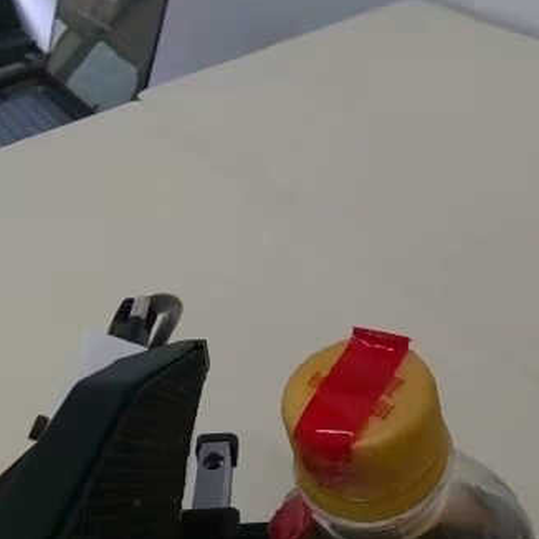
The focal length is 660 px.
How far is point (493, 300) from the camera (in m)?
0.416
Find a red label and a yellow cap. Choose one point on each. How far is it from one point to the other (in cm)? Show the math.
Red label: pixel (341, 405), depth: about 10.2 cm
Yellow cap: pixel (399, 453), depth: about 9.9 cm
Difference across the image: about 1.1 cm
Depth difference = 10.2 - 9.9 = 0.3 cm
Straight-line distance = sqrt(difference across the image^2 + depth difference^2) = sqrt(1.1^2 + 0.3^2) = 1.1 cm
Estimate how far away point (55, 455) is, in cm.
6.5
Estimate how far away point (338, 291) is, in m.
0.426
